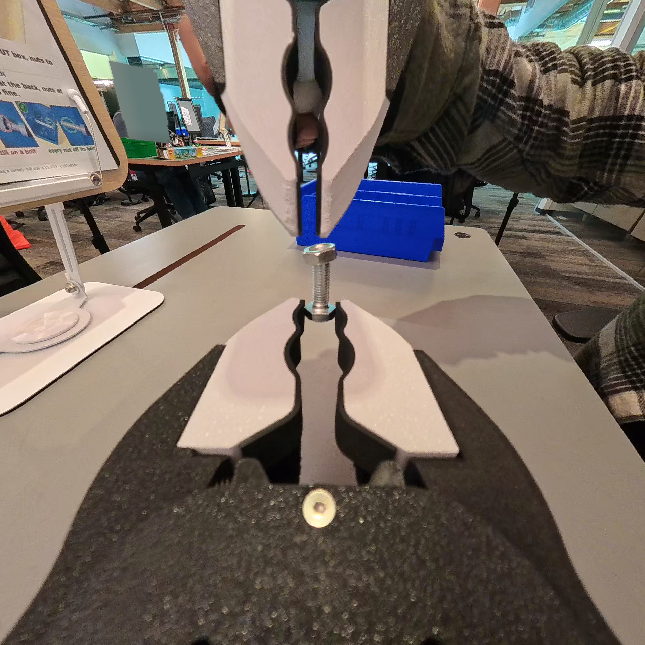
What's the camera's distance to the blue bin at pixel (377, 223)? Approximately 48.6 centimetres
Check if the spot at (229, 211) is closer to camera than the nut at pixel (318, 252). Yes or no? No
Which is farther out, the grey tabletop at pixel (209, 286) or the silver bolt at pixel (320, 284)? The grey tabletop
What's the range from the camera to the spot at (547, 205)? Approximately 348.6 centimetres
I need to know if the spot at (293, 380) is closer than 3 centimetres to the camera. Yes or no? No
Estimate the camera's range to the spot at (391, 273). Approximately 47.0 centimetres
